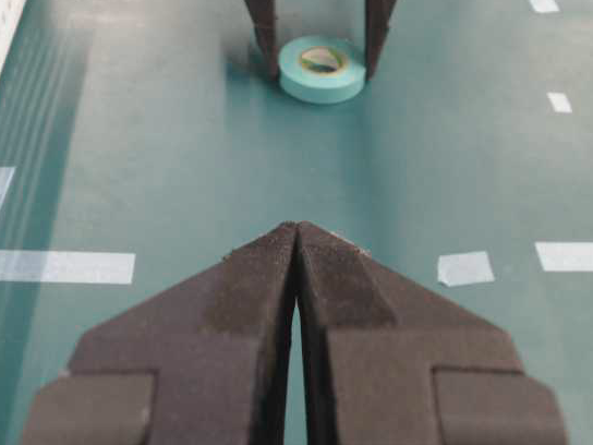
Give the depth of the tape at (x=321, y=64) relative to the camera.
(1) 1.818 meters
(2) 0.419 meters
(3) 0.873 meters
2
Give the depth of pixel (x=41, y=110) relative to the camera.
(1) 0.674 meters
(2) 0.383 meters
2
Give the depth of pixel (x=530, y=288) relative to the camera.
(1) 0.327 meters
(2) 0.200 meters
1
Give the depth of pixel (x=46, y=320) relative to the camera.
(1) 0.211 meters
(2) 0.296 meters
2
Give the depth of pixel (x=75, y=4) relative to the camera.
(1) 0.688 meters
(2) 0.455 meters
2
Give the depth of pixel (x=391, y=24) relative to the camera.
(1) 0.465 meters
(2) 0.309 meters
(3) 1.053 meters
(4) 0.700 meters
1
